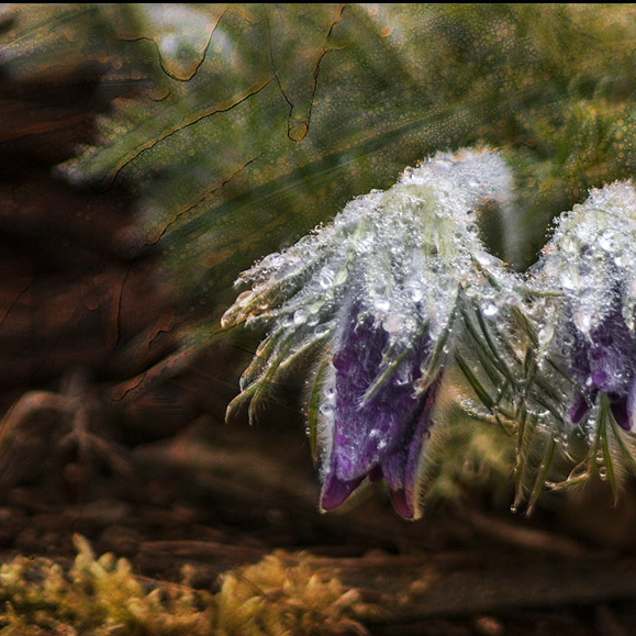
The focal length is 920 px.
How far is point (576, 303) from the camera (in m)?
0.13
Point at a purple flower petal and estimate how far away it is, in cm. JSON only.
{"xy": [375, 419], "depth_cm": 13.2}
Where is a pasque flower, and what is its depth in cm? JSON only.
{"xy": [378, 319], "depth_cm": 13.1}
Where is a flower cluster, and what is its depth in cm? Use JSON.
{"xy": [492, 330], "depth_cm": 13.4}
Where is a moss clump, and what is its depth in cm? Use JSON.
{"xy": [180, 620], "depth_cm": 17.2}
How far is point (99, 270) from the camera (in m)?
0.18
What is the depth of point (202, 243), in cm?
15.8
